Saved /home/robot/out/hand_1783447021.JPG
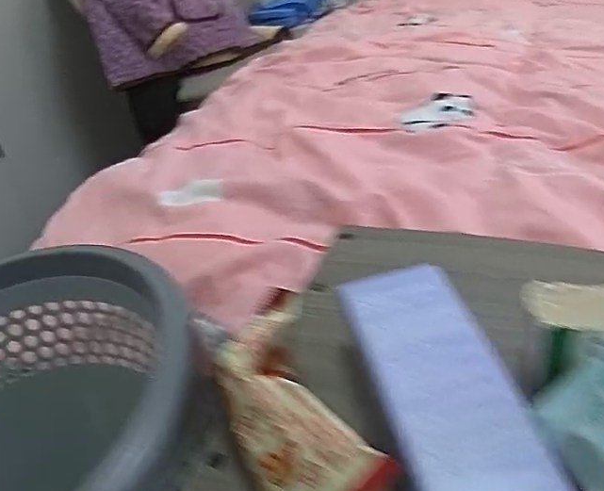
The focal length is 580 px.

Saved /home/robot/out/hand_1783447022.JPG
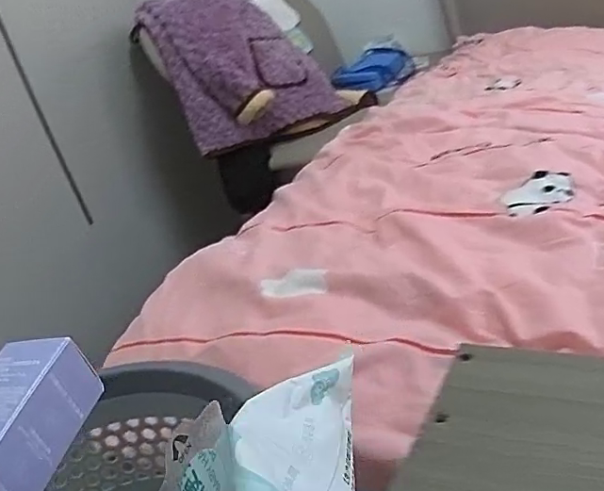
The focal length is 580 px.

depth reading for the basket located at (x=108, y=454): 36.7 cm
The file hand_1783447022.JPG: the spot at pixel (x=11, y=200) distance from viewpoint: 125.9 cm
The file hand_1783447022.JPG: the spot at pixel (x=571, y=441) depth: 23.8 cm
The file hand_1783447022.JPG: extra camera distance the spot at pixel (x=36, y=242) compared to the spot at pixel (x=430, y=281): 79.6 cm
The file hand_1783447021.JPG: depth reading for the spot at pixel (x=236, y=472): 21.4 cm
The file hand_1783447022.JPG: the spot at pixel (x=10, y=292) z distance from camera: 124.1 cm
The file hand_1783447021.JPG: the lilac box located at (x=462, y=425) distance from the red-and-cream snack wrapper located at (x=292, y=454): 5.8 cm
